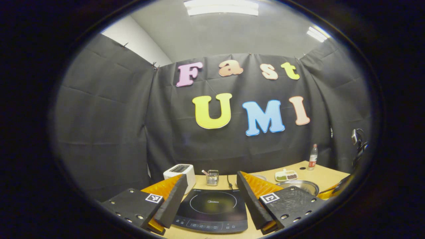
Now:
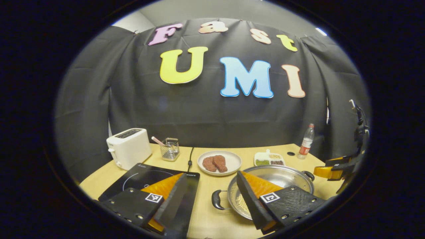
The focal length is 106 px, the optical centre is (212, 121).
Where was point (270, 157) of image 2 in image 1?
[286, 173]
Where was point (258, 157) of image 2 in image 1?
[278, 175]
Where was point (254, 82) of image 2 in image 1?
[270, 120]
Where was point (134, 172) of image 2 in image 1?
[192, 195]
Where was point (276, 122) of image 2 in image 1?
[288, 148]
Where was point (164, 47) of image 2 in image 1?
[193, 91]
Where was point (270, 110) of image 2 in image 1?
[283, 140]
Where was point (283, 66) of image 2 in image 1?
[290, 99]
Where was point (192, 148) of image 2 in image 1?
[227, 175]
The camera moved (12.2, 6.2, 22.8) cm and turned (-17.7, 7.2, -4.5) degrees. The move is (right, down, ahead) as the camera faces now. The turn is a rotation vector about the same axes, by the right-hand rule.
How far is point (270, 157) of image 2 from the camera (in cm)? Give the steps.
Same point in image 1: (286, 173)
Lens distortion: too large to triangulate
Estimated depth ≈ 48.7 cm
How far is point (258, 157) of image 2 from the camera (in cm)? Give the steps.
Same point in image 1: (278, 175)
Lens distortion: too large to triangulate
Estimated depth ≈ 50.3 cm
